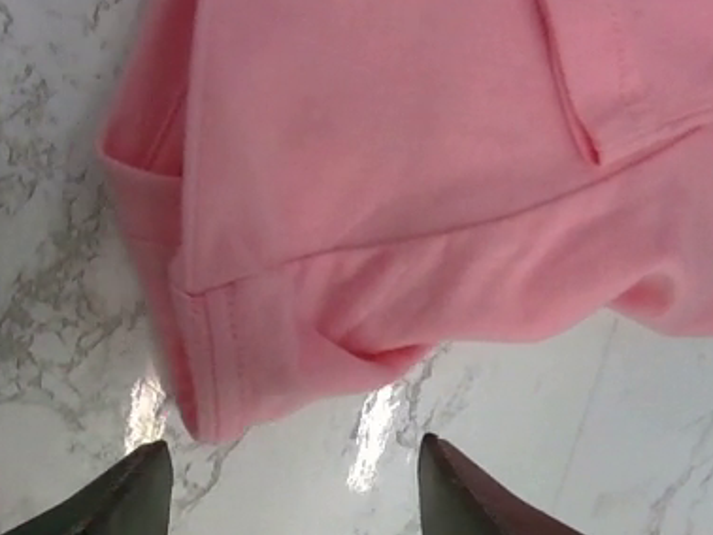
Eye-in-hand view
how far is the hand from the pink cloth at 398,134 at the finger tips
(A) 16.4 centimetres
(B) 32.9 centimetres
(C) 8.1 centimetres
(C) 8.1 centimetres
